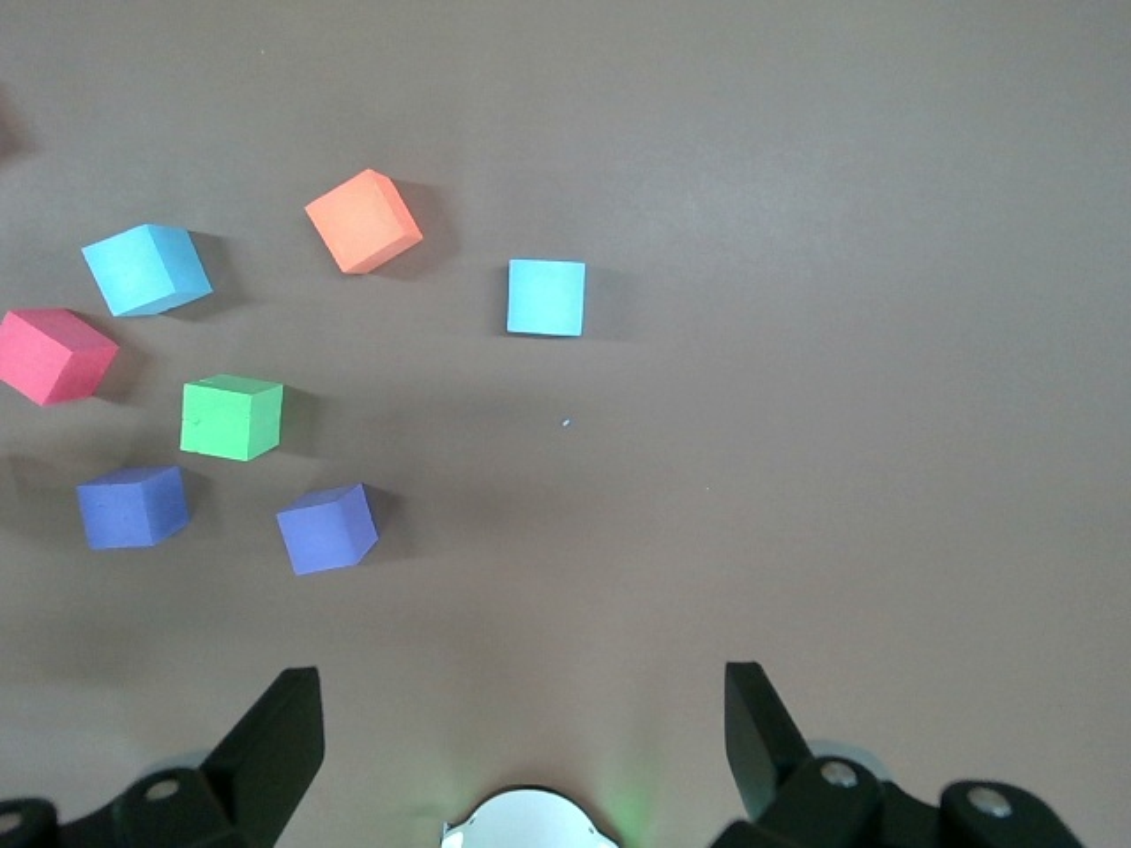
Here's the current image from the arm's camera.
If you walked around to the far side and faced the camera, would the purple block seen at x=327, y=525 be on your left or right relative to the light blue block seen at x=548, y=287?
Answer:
Right.
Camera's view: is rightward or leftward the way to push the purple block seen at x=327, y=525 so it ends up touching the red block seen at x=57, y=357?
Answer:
Leftward.
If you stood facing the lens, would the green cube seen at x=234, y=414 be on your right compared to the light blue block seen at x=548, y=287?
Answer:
Yes.
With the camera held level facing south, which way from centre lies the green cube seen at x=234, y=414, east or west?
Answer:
East.
